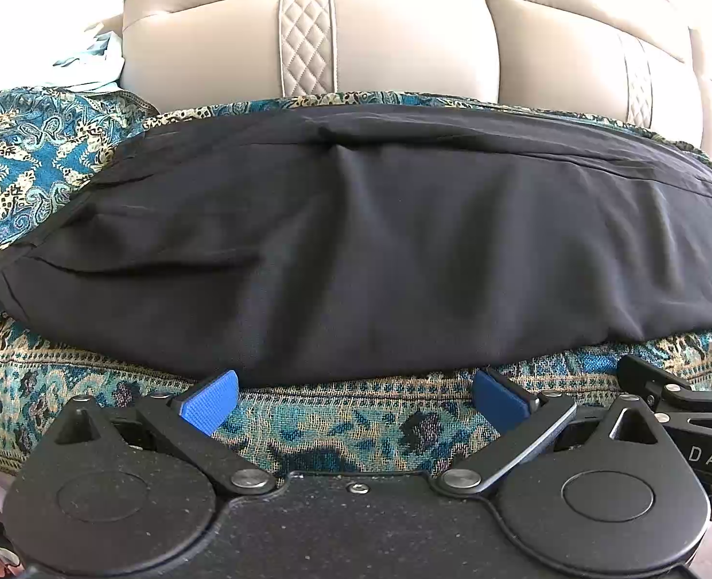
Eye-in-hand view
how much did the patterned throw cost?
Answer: can't tell from the photo
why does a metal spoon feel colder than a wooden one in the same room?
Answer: metal conducts heat away from your hand faster than wood does.
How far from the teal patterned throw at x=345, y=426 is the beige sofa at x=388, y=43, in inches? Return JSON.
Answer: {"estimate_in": 21.8}
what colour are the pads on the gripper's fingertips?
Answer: blue
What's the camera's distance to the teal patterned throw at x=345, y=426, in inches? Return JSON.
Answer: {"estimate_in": 5.3}
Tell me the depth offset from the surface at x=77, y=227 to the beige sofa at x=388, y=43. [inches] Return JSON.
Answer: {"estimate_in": 10.3}
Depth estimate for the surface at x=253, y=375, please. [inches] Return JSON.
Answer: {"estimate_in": 5.5}
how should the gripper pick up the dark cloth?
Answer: pinch a raised fold or a loose edge and lift it slowly so it doesn't drag the fabric underneath.
